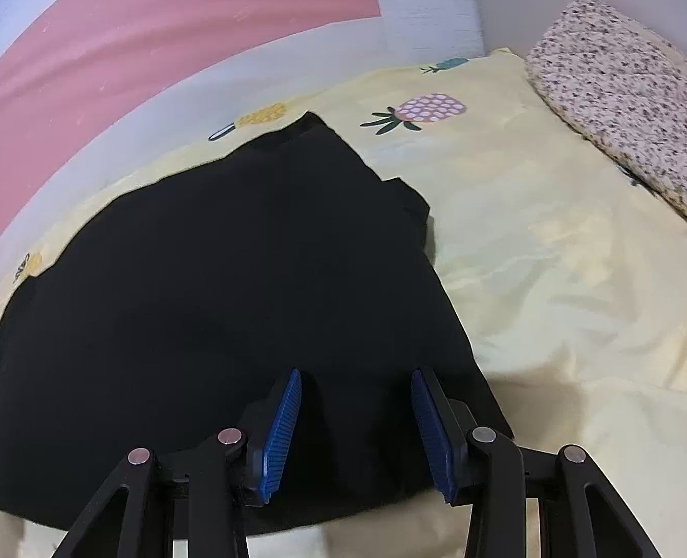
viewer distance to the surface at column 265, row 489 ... 6 centimetres
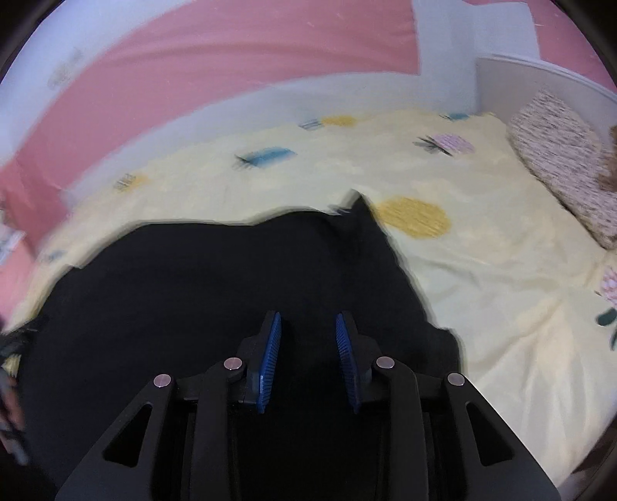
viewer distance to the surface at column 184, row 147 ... 72 centimetres
